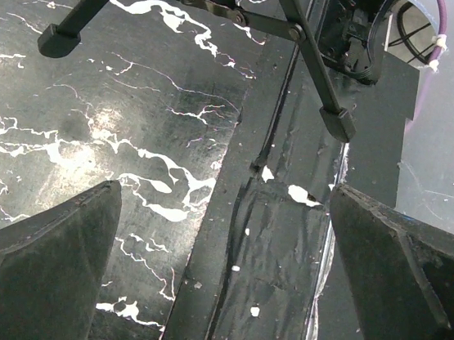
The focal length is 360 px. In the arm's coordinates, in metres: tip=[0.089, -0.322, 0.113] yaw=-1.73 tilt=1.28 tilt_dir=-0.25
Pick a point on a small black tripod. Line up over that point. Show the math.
Small black tripod: at (59, 39)
Where the gripper would land: (181, 227)
Error right in the image ~ -0.080 m
Error up in the image ~ 0.076 m
Image right, in the arm's axes = (cos(yaw), sin(yaw)) = (cos(-1.73), sin(-1.73)) = (-0.159, -0.987)
Image up, in the arm's axes = (-sin(yaw), cos(yaw)) = (0.987, -0.159)
Move = error right * image right + error up * image up = -0.080 * (-0.159, -0.987) + 0.076 * (0.987, -0.159) = (0.088, 0.067) m
Target = tip + move = (0.089, -0.322) + (0.088, 0.067) = (0.177, -0.255) m
Distance to move = sqrt(0.088**2 + 0.067**2) = 0.111 m
Lined up before moving (within 0.02 m)? 0.111 >= 0.02, so no
